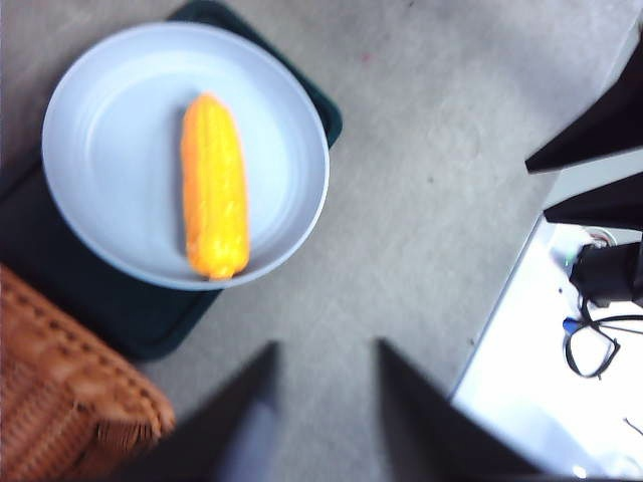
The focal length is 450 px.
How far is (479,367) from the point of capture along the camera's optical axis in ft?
1.438

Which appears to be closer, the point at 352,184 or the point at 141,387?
the point at 141,387

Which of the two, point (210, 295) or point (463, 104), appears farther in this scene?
point (463, 104)

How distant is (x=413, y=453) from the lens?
0.074 meters

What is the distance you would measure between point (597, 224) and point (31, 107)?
36.5 centimetres

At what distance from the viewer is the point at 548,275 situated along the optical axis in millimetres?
488

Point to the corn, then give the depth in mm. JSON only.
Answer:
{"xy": [214, 186], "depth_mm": 326}

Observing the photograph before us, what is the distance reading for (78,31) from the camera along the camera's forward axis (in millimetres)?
351

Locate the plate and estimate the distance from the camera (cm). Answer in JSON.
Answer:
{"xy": [110, 141], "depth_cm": 34.1}

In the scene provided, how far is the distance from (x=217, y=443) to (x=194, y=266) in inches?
10.84

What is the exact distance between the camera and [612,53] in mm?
590

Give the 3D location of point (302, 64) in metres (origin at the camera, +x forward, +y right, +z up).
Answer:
(0.418, -0.024, 0.162)

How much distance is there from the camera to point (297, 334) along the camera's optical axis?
373mm

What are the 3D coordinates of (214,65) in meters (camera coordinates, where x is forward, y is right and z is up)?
(0.379, -0.095, 0.146)

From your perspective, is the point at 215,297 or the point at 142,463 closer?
the point at 142,463

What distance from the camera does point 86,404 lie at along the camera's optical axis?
300 millimetres

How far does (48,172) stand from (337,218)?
22.0cm

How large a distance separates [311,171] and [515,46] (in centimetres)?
31.2

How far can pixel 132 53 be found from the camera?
353 mm
